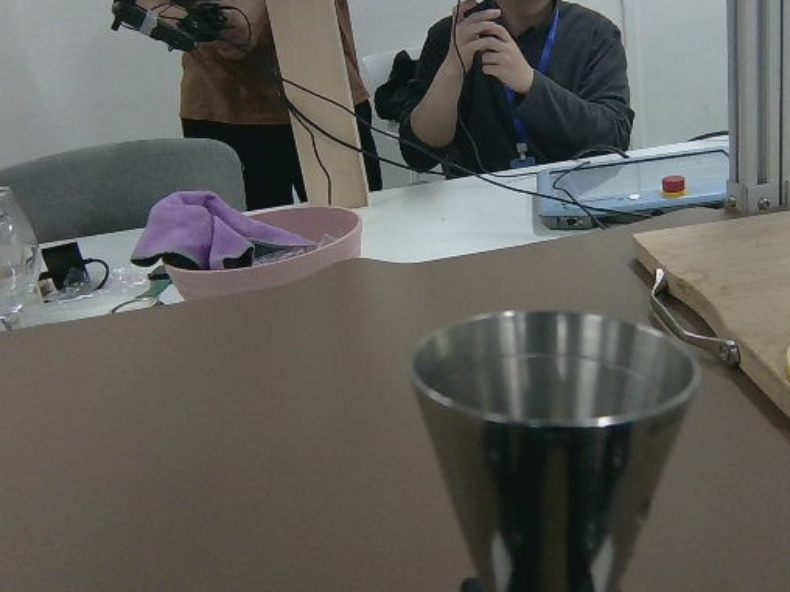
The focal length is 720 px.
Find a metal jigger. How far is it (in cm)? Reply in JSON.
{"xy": [568, 396], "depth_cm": 19.1}
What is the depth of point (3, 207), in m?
0.613
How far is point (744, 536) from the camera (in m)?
0.266
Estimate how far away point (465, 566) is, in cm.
26.9
